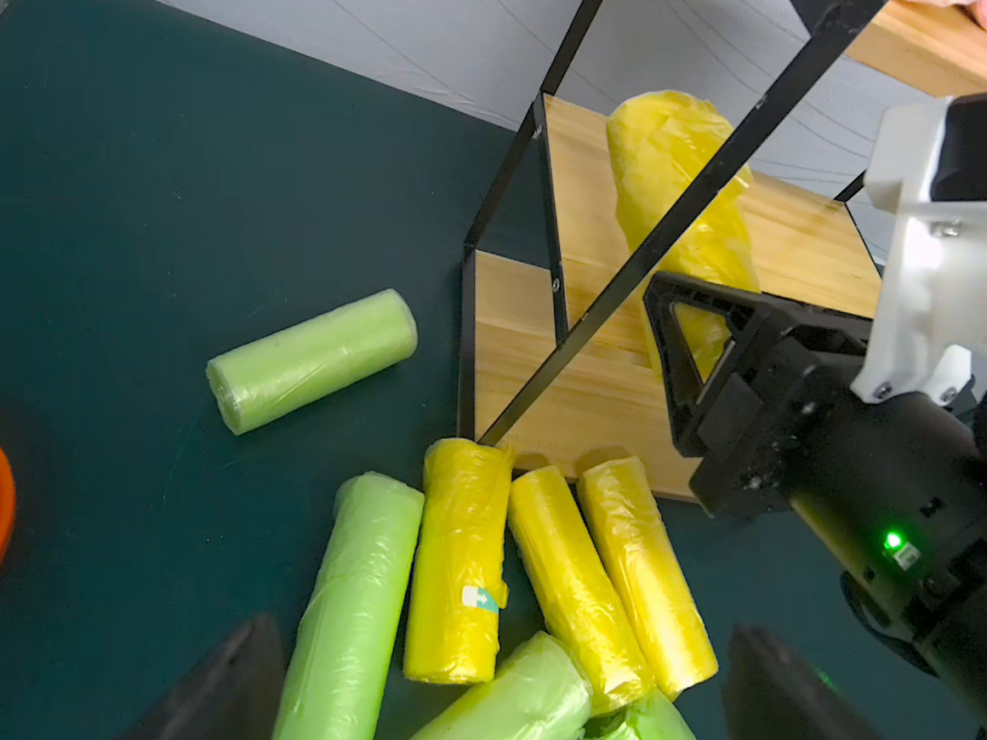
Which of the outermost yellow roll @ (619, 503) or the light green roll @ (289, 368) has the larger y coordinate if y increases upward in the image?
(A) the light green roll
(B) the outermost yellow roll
(A) the light green roll
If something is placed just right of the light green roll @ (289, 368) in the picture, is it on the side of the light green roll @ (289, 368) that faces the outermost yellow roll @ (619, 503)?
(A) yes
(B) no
(A) yes
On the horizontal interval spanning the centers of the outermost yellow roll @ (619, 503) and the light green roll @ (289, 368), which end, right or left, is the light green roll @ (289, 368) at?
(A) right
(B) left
(B) left
